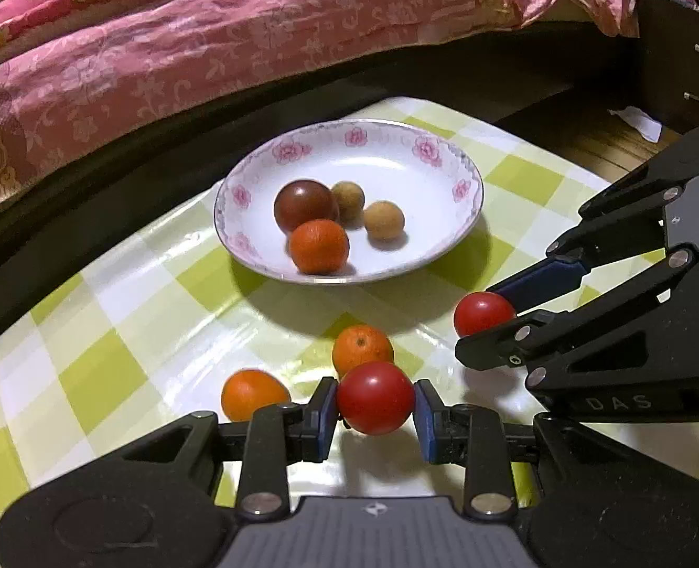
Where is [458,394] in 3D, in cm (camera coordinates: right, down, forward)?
(5.4, 5.5, 18.4)

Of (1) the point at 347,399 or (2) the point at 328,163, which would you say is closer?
(1) the point at 347,399

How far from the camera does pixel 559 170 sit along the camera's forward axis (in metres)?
0.300

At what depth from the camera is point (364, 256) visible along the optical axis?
245 millimetres

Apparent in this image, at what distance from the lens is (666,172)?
10.6 cm

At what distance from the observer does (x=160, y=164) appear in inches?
10.91

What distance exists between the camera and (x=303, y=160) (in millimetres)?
309

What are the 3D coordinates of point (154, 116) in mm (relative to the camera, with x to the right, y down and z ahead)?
(-156, -133, 261)

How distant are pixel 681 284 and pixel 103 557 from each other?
135mm

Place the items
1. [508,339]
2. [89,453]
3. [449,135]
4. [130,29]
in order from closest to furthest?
[508,339], [89,453], [130,29], [449,135]

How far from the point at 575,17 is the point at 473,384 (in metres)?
0.849

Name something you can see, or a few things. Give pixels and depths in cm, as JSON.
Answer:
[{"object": "orange", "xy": [359, 344], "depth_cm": 18.2}, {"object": "floral plate", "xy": [425, 153], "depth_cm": 29.1}]

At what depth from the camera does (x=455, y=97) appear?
474 millimetres

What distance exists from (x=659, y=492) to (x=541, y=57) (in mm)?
761

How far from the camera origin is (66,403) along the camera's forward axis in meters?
0.187

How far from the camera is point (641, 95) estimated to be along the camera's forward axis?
982 millimetres

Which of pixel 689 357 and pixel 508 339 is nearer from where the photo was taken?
pixel 689 357

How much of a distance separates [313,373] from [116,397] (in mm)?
121
